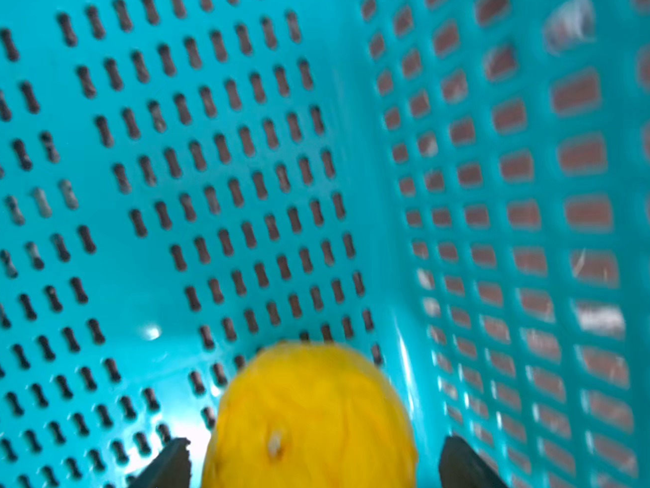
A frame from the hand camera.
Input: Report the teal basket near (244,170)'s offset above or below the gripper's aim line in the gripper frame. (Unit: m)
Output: 0.062 m up.
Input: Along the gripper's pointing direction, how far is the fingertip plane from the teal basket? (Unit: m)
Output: 0.061 m.
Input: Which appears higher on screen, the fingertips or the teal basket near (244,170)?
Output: The teal basket near (244,170).
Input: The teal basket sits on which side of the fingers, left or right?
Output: Left.
